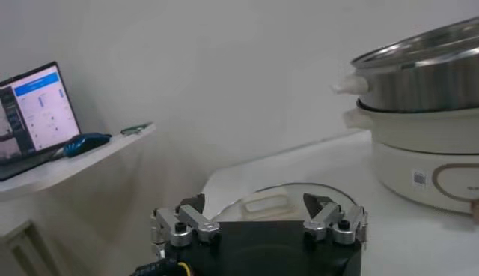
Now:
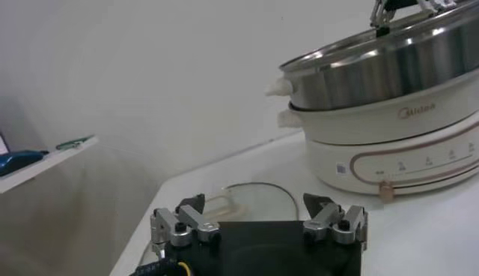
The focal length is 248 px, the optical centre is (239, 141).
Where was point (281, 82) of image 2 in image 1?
[353, 79]
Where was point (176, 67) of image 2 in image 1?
[233, 60]
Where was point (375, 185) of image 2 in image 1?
[465, 202]
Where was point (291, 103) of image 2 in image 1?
[360, 101]
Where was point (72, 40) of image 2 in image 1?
[138, 32]
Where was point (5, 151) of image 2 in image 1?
[77, 132]
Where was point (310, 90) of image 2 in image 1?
[390, 89]
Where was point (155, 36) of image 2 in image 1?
[214, 28]
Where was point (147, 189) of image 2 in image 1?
[195, 178]
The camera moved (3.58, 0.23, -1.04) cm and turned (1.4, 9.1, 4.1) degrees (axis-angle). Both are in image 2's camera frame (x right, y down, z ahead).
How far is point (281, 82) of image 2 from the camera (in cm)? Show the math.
Match in image 1: (353, 79)
Lens distortion: small
Corrected for the turn = (353, 79) rotated by (-1.4, -9.1, -4.1) degrees = (304, 83)
Disparity in x = 304 - 281 = 23 px
Pixels from centre = 304 - 239 = 65 px
Depth = (focal length × move right - pixels from centre × move ahead) / disparity = (248 × 3.58 - 65 × (-1.04)) / 23 = (887.84 - (-67.6)) / 23 = 955.44 / 23 = 41.5 cm
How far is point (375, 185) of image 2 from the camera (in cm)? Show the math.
Match in image 1: (465, 202)
Lens distortion: small
Corrected for the turn = (465, 202) rotated by (-1.4, -9.1, -4.1) degrees = (406, 188)
Disparity in x = 406 - 375 = 31 px
Pixels from centre = 406 - 239 = 167 px
Depth = (focal length × move right - pixels from centre × move ahead) / disparity = (248 × 3.58 - 167 × (-1.04)) / 31 = (887.84 - (-173.68)) / 31 = 1061.52 / 31 = 34.2 cm
